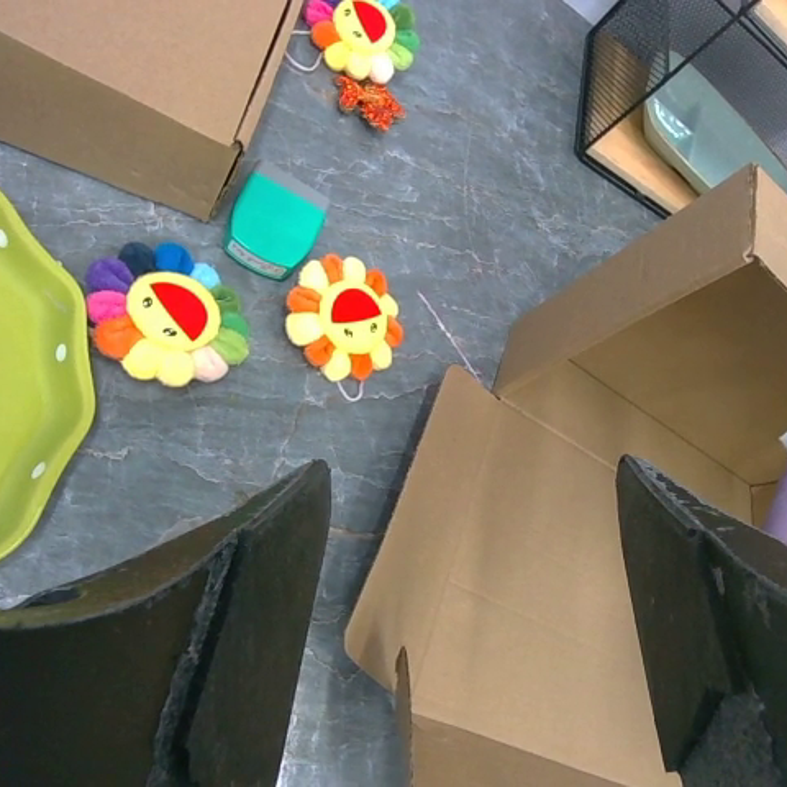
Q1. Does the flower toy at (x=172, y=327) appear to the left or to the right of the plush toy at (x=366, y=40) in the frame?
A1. left

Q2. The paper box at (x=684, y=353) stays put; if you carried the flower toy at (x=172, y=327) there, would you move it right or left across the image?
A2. right

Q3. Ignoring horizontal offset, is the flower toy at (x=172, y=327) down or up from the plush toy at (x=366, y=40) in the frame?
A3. down

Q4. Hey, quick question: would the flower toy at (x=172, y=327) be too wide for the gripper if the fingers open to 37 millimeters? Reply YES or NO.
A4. YES

